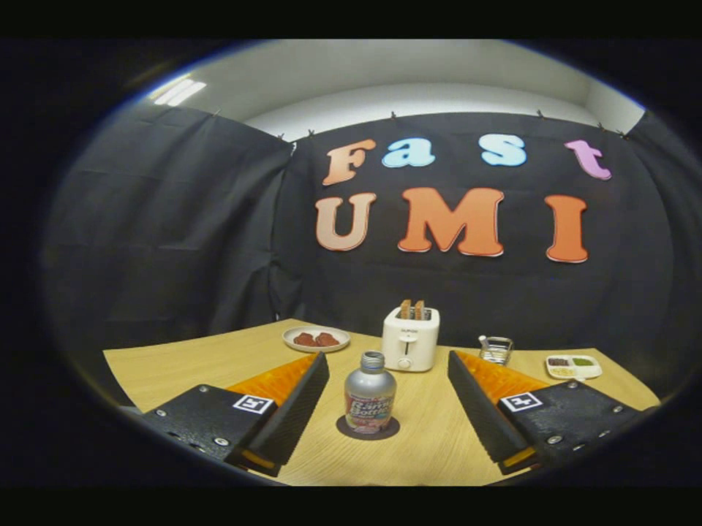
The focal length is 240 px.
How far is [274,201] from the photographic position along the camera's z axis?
1155 mm

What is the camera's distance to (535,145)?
0.575 meters

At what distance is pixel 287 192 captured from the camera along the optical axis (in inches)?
45.31

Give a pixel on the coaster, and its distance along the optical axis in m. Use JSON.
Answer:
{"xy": [370, 435], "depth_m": 0.266}

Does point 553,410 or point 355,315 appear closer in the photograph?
point 553,410

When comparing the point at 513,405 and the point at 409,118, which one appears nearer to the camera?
the point at 513,405

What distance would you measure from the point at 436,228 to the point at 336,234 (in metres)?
0.424

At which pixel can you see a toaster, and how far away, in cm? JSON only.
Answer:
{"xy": [410, 340], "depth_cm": 48.3}

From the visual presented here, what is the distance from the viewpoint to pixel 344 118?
1.114 m

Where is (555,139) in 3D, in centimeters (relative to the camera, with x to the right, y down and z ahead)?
(74.2, -56.7, 52.5)

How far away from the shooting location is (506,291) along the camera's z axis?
0.654 m

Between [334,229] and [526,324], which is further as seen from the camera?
[334,229]

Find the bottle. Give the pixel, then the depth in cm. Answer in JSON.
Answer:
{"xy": [369, 402], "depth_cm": 24.7}

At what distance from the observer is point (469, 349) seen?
66.8 cm

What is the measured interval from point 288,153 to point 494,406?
1.458m

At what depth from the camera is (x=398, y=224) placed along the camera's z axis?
86.5 cm

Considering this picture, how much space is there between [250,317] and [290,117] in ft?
4.894

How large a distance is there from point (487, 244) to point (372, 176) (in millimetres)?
547

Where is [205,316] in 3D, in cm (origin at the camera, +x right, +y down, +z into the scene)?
(-59.5, 23.6, 81.8)

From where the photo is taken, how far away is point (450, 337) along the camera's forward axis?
0.753 meters
